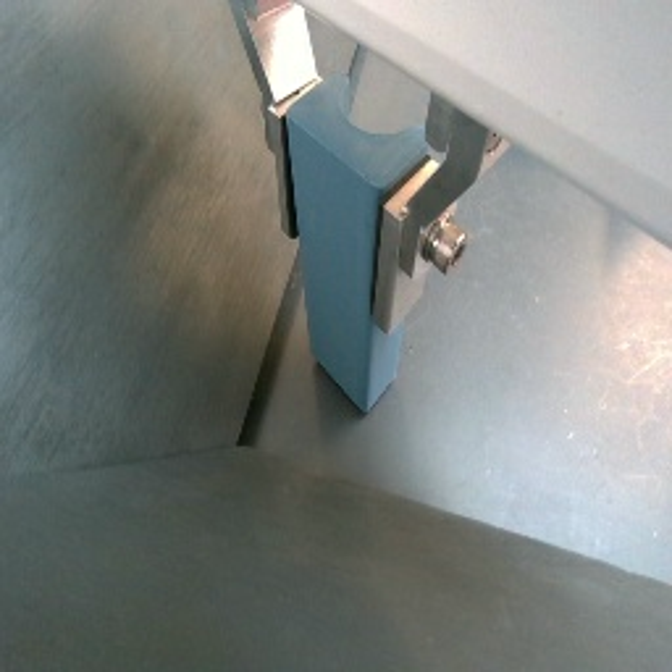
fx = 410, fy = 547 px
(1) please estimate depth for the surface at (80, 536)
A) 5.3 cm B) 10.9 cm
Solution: B
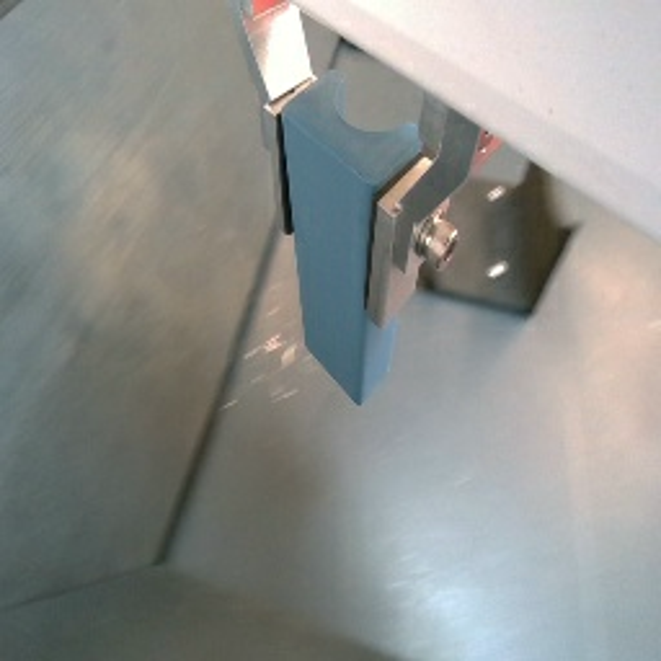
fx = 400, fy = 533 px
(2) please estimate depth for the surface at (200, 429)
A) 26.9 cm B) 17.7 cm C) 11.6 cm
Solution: A
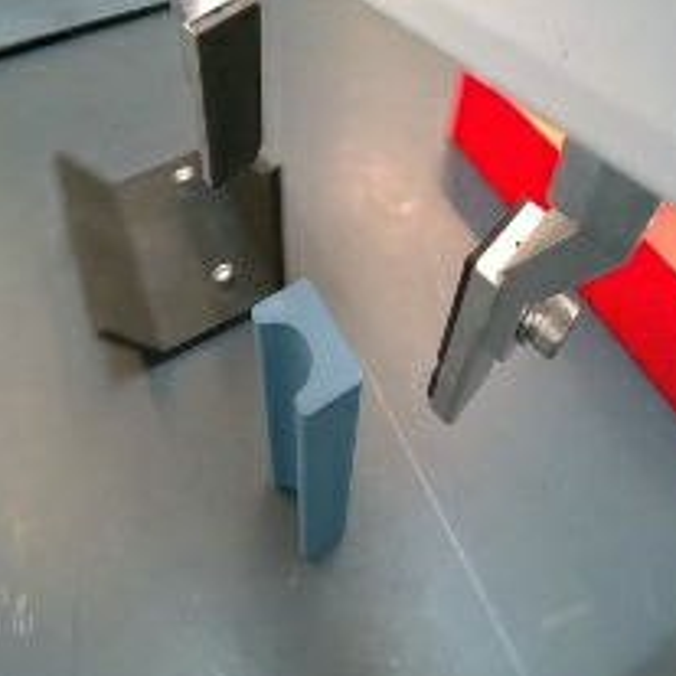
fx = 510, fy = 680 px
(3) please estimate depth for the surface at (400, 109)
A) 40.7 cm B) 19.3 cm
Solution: A
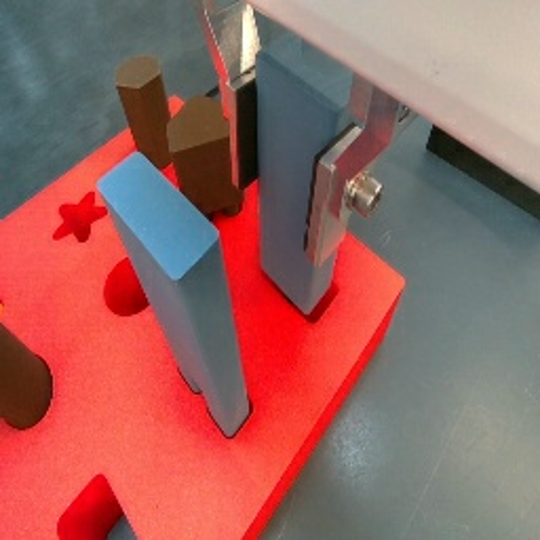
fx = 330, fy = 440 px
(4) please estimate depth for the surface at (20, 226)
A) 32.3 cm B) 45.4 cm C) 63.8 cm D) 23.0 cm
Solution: D
